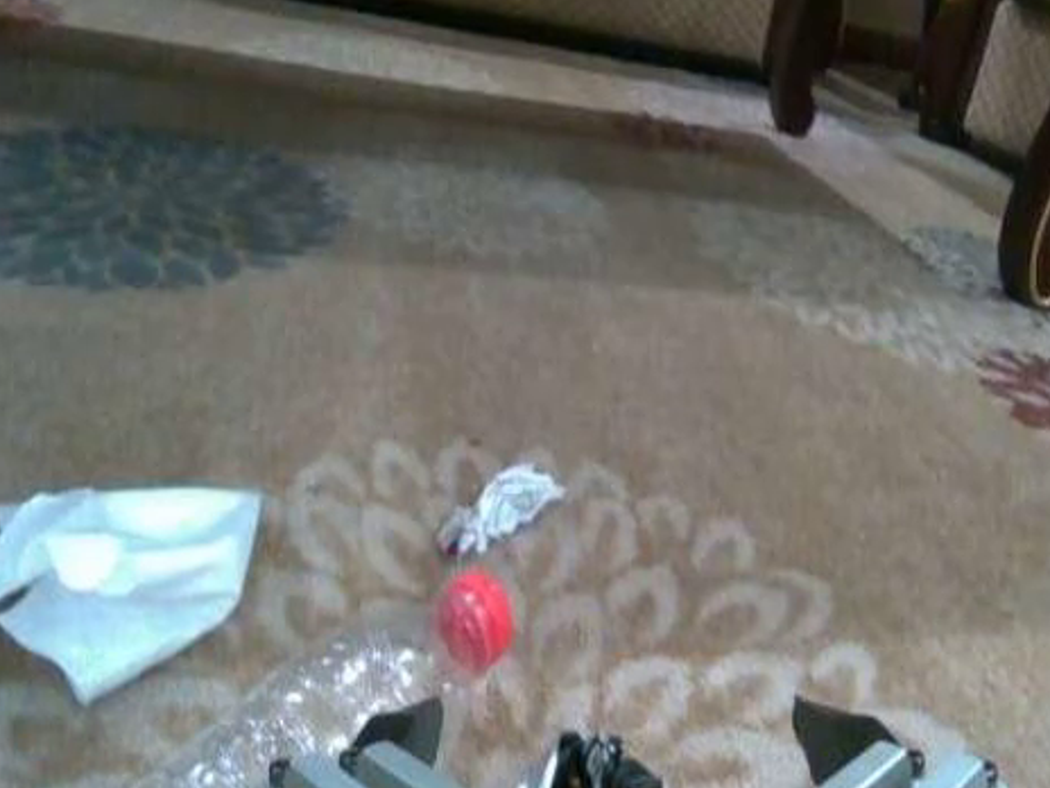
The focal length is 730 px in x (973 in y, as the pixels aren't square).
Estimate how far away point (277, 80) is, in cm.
105.6
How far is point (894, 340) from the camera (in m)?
0.735
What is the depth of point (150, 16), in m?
1.212
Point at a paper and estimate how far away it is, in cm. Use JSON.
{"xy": [130, 574], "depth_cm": 28.8}
